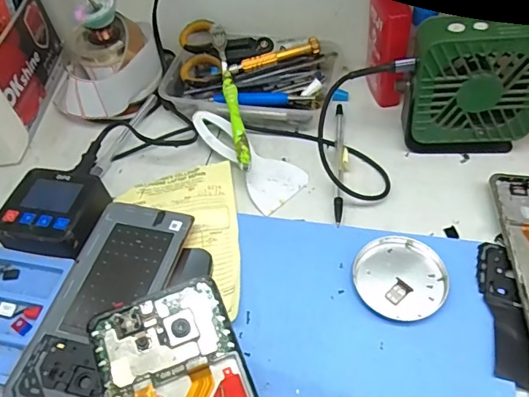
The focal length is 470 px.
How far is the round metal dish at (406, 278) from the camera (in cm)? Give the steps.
Edges: (352, 278), (449, 279)
Actual size across the line of sight ≈ 7.0 cm
Size in the image = √((449 − 352)² + (279 − 278)²) = 97 px
Distance = focal length × actual size / size in the image = 470 × 7.0 / 97 = 33.9 cm
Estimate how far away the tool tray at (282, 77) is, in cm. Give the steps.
Edges: (172, 61), (327, 88)
Actual size across the line of sight ≈ 15.7 cm
Size in the image = √((327 − 172)² + (88 − 61)²) = 157 px
Distance = focal length × actual size / size in the image = 470 × 15.7 / 157 = 47.0 cm
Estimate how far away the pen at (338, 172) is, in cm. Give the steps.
Edges: (340, 103), (338, 225)
Actual size across the line of sight ≈ 10.8 cm
Size in the image = √((340 − 338)² + (225 − 103)²) = 122 px
Distance = focal length × actual size / size in the image = 470 × 10.8 / 122 = 41.6 cm
